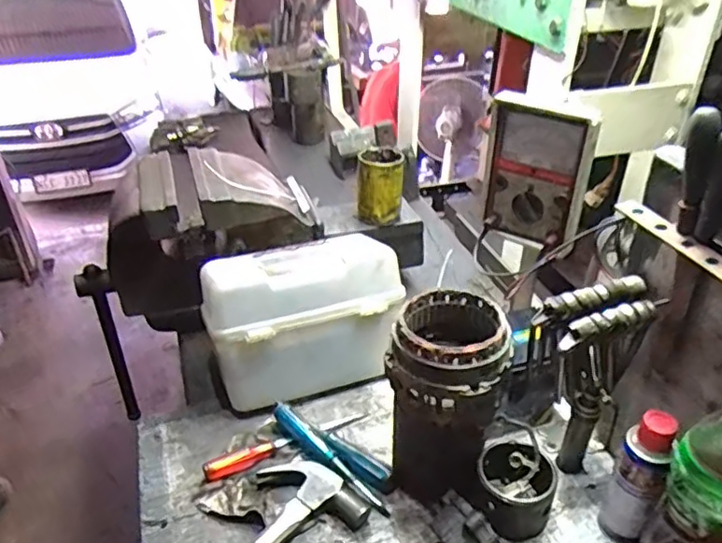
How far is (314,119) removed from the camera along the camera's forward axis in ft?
5.544

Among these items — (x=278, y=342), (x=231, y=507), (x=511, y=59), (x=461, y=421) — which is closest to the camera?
(x=461, y=421)

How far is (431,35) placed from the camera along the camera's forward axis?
1.708 meters

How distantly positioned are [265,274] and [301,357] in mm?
128

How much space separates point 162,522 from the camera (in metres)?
0.721

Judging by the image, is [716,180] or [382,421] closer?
[716,180]

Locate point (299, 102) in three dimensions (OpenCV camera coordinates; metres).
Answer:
(-0.161, -0.442, 1.600)

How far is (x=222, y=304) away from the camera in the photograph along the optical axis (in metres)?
0.796

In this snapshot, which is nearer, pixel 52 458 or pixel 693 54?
pixel 693 54

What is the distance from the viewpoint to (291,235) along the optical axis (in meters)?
0.991

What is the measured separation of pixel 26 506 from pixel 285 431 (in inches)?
56.38

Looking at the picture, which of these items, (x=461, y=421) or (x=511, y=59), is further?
(x=511, y=59)

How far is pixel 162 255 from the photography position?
0.919 meters

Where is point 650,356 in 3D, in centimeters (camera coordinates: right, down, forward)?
(31.0, 9.1, 65.5)

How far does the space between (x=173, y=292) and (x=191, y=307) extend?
1.64 inches

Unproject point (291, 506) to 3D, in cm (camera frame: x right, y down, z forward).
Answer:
(-8.0, 27.2, 71.1)

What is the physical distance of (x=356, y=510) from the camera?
70.7cm

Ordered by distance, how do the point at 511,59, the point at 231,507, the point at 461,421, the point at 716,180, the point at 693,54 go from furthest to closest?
the point at 511,59, the point at 693,54, the point at 231,507, the point at 461,421, the point at 716,180

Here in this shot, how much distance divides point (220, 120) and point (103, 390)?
0.965 m

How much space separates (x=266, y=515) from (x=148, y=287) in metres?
0.424

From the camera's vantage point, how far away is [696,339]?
1.989 feet

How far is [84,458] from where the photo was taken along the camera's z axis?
6.052 ft

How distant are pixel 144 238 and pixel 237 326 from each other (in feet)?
0.687
